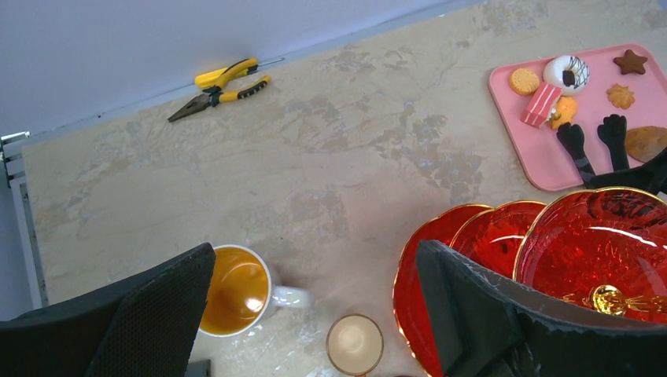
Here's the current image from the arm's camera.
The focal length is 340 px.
Prompt: In image pixels, stepping by dx = x of the mug minus x of the cup moves you which way, left or right? Answer in JSON.
Response: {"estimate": "left"}

Prompt: Drawing a vertical line through the mug, how many of the cup and the mug lie strictly to its left in the picture: none or one? Answer in JSON.
Response: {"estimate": "none"}

